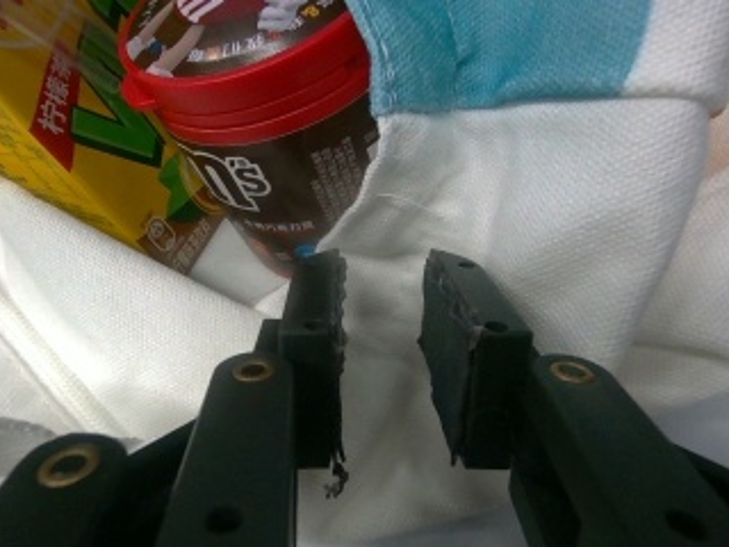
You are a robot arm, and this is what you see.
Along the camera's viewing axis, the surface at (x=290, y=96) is 0.093 m out.
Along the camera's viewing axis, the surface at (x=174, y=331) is 0.094 m out.
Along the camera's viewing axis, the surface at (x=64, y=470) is 0.056 m out.
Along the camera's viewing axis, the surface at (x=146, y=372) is 0.093 m out.
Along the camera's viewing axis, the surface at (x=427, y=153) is 0.108 m out.
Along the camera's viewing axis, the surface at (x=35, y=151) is 0.115 m out.
